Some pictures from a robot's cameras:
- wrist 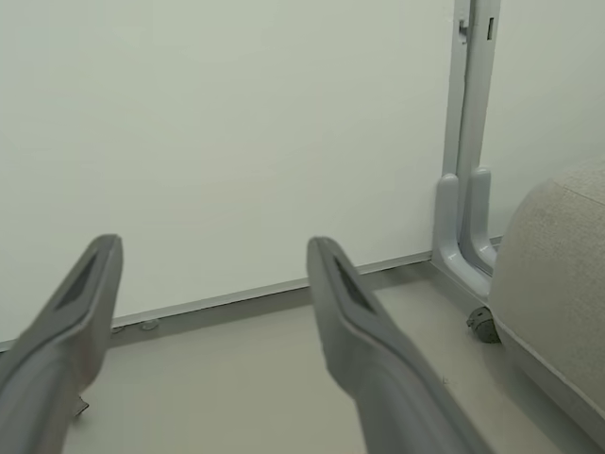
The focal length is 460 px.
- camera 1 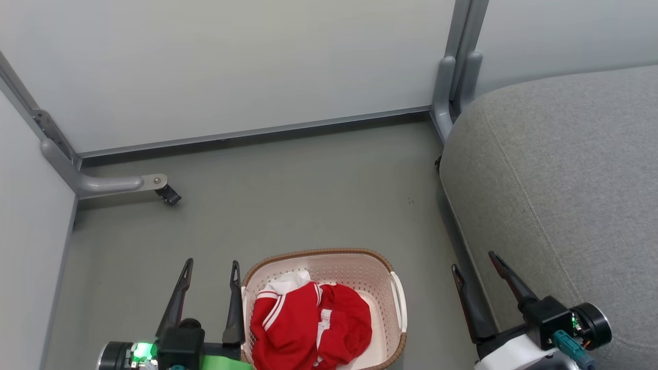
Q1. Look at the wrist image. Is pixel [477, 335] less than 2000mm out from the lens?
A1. yes

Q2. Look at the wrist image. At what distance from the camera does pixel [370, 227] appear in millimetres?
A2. around 911mm

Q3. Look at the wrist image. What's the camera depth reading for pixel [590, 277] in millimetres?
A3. around 575mm

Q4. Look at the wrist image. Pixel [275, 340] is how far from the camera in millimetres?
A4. around 863mm

